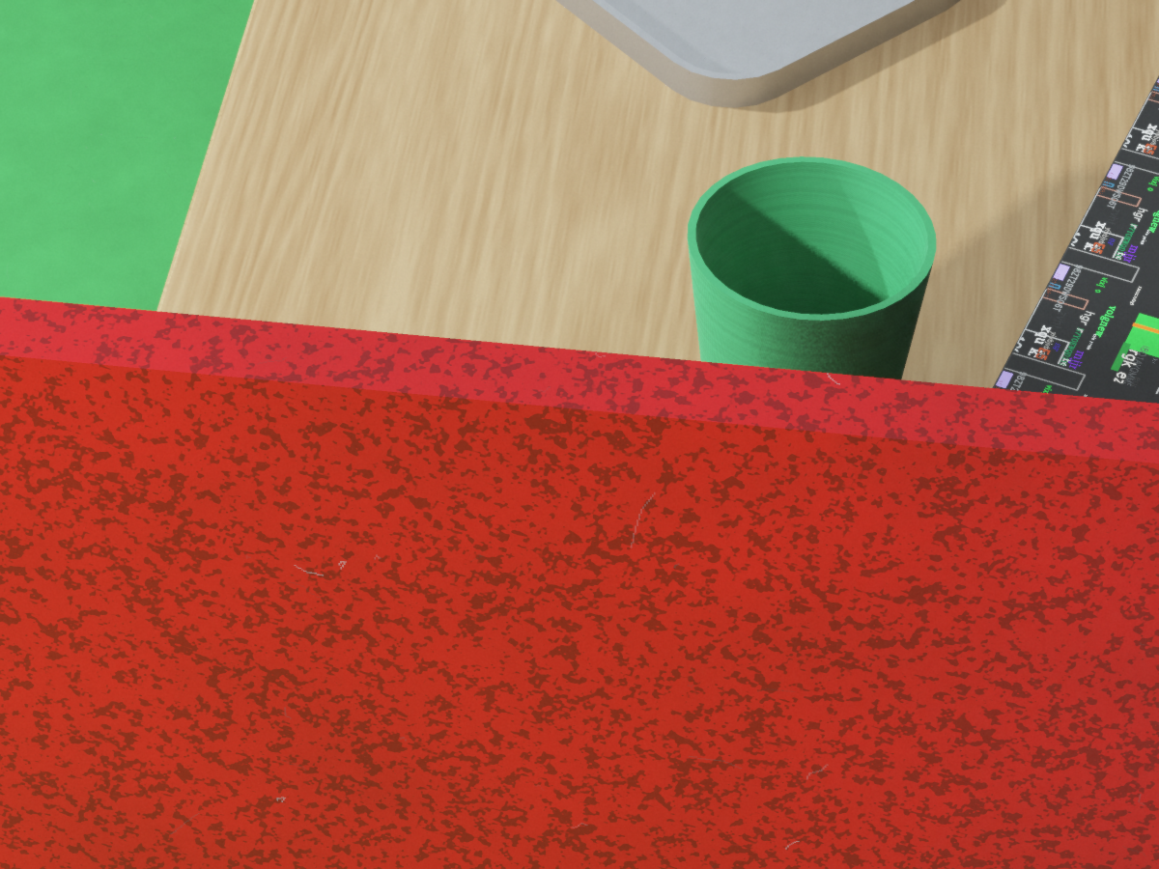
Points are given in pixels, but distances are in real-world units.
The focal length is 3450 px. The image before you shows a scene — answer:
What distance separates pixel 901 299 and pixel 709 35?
0.315 m

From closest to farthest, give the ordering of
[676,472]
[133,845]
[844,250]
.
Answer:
[676,472] → [133,845] → [844,250]

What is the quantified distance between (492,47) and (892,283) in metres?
0.290

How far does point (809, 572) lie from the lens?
0.828 meters

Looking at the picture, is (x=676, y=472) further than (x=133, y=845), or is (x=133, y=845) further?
(x=133, y=845)

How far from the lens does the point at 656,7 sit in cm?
149.5

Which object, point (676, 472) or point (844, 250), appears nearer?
point (676, 472)

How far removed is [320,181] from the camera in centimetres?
141.4

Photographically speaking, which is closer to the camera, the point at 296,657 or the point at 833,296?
the point at 296,657

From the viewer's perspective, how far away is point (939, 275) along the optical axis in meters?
1.376

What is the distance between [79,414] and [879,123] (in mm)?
682

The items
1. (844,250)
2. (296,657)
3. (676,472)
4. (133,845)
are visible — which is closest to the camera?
(676,472)

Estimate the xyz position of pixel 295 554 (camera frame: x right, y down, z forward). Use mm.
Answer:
(-70, 29, 845)

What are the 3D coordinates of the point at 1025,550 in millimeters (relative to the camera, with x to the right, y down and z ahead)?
(105, 27, 814)

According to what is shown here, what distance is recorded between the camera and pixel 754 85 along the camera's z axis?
144.5 centimetres

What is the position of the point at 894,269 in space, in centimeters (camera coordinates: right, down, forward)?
(11.5, -6.0, 125.4)

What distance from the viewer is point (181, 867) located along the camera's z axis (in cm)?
93.8

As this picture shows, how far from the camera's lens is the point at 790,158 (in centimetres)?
125.0

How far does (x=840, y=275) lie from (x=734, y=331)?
8.2cm

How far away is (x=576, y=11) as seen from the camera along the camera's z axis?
4.898 ft

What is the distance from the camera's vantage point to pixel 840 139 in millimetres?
1437

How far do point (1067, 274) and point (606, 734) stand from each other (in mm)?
315

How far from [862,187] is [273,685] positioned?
438mm
